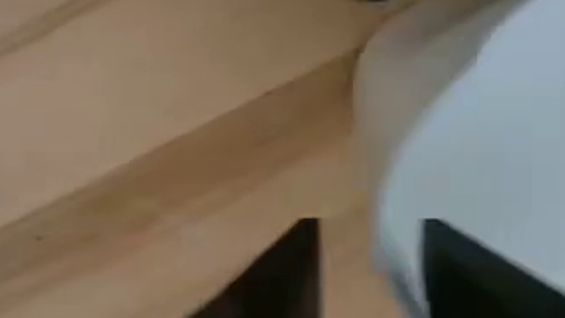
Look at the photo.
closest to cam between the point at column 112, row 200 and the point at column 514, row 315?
the point at column 514, row 315

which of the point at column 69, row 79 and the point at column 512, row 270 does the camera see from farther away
the point at column 69, row 79

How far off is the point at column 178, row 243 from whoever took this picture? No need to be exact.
192 millimeters

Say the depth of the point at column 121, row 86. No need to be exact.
170 millimeters

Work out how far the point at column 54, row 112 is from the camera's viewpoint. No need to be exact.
173 millimeters

